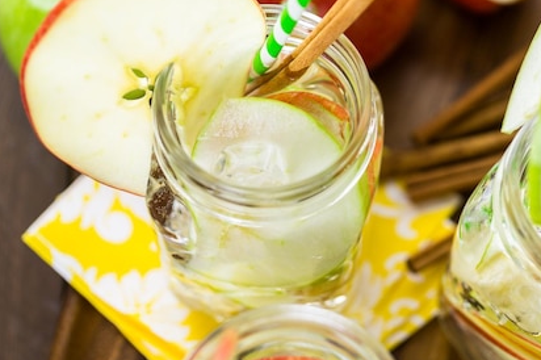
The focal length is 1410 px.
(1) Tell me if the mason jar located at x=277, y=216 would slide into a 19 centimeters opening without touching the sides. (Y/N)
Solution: Y.
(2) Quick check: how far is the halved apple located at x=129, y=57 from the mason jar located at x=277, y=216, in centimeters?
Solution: It's about 6.7 centimeters.
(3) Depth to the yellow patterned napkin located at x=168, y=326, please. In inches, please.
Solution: Somewhere near 19.6 inches.
